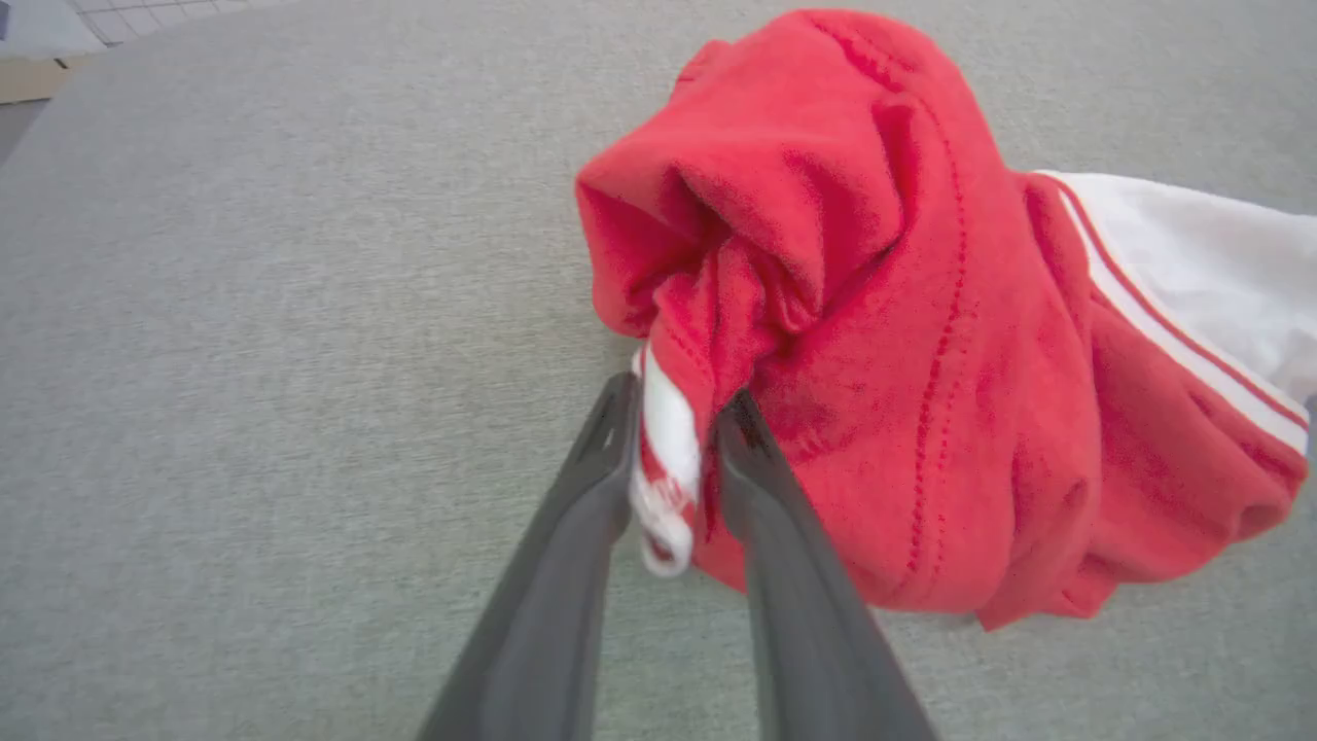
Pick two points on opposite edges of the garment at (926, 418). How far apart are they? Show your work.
True size ≈ 10.6 cm
Opposite edges: (897, 607), (976, 106)
Apparent size = √((976 − 897)² + (607 − 106)²) = 507 px
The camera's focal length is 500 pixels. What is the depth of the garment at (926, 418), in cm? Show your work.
Depth = focal length × true size / apparent size = 500 × 10.6 / 507 = 10.5 cm
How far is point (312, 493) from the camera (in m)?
0.15
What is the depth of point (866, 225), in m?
0.09
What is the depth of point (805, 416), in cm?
10.3
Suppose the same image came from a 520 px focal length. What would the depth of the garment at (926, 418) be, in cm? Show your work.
Depth = focal length × true size / apparent size = 520 × 10.6 / 507 = 10.9 cm
